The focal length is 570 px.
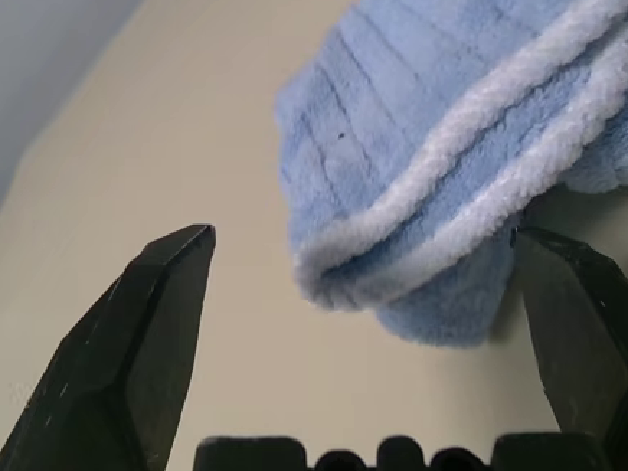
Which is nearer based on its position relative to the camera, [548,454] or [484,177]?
[548,454]

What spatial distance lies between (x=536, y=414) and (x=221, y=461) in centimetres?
10.6

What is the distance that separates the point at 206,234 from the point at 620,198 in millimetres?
111

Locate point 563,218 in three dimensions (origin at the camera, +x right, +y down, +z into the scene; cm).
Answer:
(7.2, -0.5, 16.5)

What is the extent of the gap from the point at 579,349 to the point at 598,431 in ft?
0.04

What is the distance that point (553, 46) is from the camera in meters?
0.11

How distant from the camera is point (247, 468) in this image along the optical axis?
64 mm

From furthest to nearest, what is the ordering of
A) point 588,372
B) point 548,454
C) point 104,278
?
point 104,278, point 588,372, point 548,454

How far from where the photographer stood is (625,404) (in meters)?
0.08

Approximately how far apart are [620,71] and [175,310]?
0.327ft

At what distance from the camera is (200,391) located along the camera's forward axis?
0.859ft

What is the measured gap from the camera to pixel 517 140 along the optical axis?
119 millimetres

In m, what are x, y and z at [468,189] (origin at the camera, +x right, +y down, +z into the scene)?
(0.034, -0.010, 0.123)

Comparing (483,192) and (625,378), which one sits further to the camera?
(483,192)

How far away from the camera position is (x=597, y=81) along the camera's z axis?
0.12m

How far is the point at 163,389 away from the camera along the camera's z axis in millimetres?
94

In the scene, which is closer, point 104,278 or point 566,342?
point 566,342

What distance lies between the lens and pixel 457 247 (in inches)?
4.96

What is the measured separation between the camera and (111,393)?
0.08m

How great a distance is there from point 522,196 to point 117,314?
3.28 inches

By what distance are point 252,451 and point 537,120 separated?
0.09 metres

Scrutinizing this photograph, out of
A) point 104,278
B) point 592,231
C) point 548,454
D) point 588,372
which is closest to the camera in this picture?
point 548,454

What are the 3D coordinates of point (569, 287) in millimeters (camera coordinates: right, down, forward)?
(43, 9, 98)
